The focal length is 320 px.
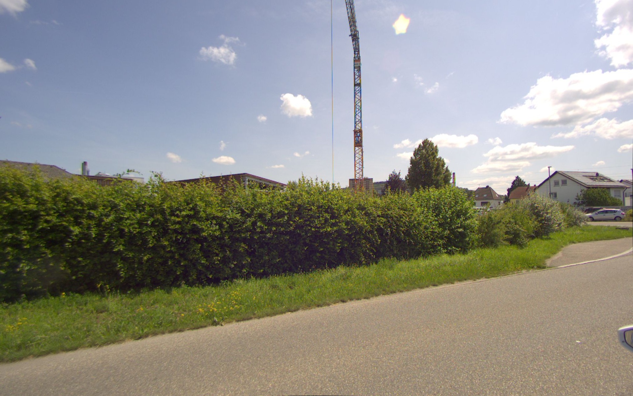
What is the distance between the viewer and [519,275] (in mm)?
7947

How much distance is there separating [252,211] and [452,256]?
6.55 meters

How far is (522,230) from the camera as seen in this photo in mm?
15830

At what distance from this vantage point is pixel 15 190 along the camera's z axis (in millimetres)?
5653

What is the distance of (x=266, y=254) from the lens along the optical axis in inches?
323

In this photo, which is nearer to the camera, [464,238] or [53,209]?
[53,209]

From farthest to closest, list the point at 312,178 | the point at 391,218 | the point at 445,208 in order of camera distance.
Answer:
the point at 445,208 → the point at 391,218 → the point at 312,178

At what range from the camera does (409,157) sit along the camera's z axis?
4601 centimetres

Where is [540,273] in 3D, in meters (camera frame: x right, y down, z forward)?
(5.51, 1.74, 8.07)

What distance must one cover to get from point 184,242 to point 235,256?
1168 mm

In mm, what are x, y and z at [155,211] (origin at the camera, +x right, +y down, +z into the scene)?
(-3438, 229, 6822)

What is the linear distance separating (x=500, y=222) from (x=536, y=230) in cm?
640

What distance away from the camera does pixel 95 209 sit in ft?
20.2

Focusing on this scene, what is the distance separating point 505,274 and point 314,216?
501 centimetres

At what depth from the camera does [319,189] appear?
9.17 m

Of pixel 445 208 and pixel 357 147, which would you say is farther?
pixel 357 147

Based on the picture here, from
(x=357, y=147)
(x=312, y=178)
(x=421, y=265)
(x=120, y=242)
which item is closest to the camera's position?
(x=120, y=242)

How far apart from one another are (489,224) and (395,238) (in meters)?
6.17

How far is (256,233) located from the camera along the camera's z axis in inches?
306

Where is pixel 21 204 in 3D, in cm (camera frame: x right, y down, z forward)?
(-509, 7, 556)

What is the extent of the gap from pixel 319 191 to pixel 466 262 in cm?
444

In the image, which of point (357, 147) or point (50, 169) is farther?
point (357, 147)

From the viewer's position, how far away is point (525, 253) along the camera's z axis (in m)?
11.0
